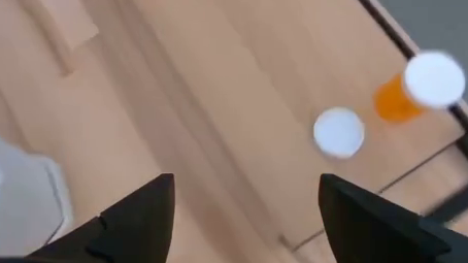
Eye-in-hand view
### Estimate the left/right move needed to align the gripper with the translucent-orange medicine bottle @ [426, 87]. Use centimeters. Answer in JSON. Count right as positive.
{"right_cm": 14.8}

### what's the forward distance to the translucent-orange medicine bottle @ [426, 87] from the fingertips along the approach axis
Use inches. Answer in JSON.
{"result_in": 6.0}

